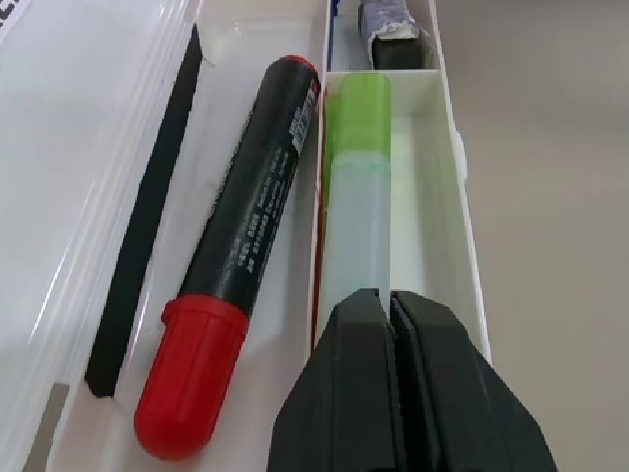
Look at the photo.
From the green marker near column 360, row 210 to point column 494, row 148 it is 0.067 m.
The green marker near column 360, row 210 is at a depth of 0.132 m.
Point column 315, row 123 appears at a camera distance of 0.173 m.
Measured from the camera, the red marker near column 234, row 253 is 0.131 m away.
